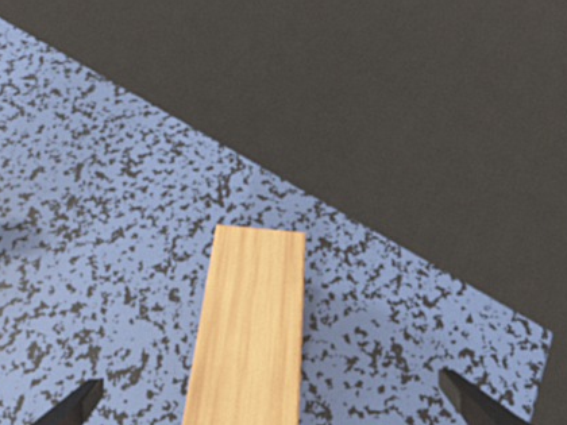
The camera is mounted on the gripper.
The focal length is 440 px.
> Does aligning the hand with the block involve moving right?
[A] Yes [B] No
B
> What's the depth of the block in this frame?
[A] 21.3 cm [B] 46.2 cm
A
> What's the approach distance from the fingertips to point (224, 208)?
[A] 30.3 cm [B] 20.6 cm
B
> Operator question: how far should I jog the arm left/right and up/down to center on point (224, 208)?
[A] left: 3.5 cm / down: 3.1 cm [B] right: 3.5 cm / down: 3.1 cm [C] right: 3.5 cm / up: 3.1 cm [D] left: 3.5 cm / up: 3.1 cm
D
